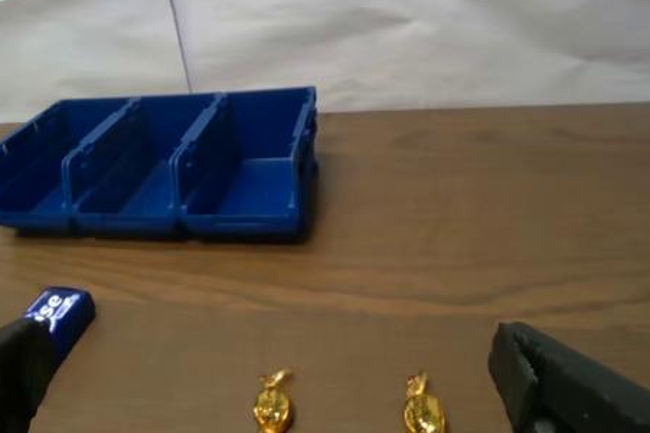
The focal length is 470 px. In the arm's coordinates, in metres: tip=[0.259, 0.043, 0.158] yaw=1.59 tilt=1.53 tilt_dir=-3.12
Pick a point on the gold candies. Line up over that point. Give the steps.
Gold candies: at (273, 403)
Where the gripper would land: below the image
Gap right in the image ≈ -0.024 m
Gap up in the image ≈ 0.090 m
Image right, in the arm's axes = (cos(yaw), sin(yaw)) = (cos(1.59), sin(1.59)) = (-0.019, 1.000)
Image up, in the arm's axes = (-sin(yaw), cos(yaw)) = (-1.000, -0.019)
Move = gap right * image right + gap up * image up = -0.024 * (-0.019, 1.000) + 0.090 * (-1.000, -0.019) = (-0.090, -0.026) m
Target = tip + move = (0.259, 0.043) + (-0.090, -0.026) = (0.169, 0.017) m
Length of the move = sqrt((-0.090)^2 + (-0.026)^2) = 0.094 m
Lined up already (within 0.02 m)? 0.094 >= 0.02, so no
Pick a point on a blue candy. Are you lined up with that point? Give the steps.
Blue candy: at (61, 314)
Where the gripper would land: below the image
Gap right in the image ≈ -0.170 m
Gap up in the image ≈ 0.156 m
Image right, in the arm's axes = (cos(yaw), sin(yaw)) = (cos(1.59), sin(1.59)) = (-0.019, 1.000)
Image up, in the arm's axes = (-sin(yaw), cos(yaw)) = (-1.000, -0.019)
Move = gap right * image right + gap up * image up = -0.170 * (-0.019, 1.000) + 0.156 * (-1.000, -0.019) = (-0.153, -0.173) m
Target = tip + move = (0.259, 0.043) + (-0.153, -0.173) = (0.106, -0.130) m
Length of the move = sqrt((-0.153)^2 + (-0.173)^2) = 0.231 m
Lined up (within 0.02 m)? 0.231 >= 0.02, so no
